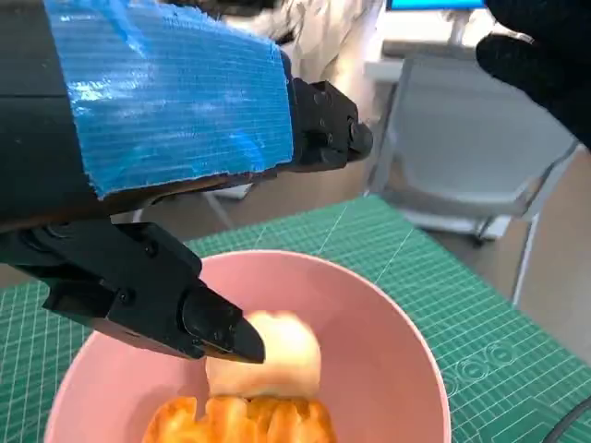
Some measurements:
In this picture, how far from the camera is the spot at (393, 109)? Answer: About 933 mm
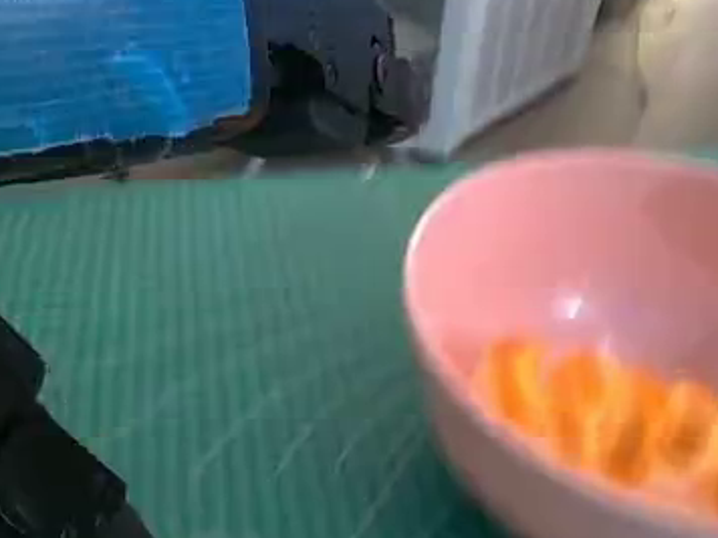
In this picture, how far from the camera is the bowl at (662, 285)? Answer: About 365 mm
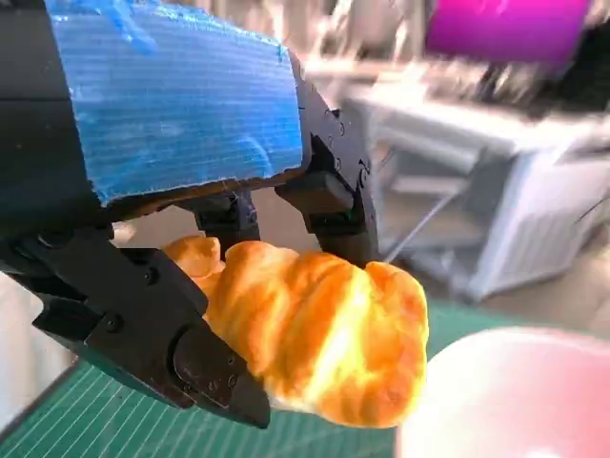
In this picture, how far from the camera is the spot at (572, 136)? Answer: About 1150 mm
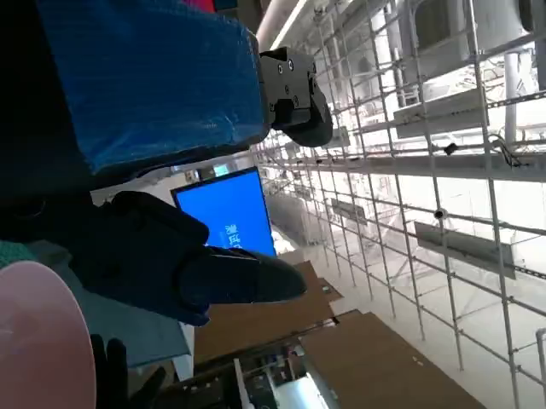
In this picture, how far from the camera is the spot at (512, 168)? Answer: About 2392 mm
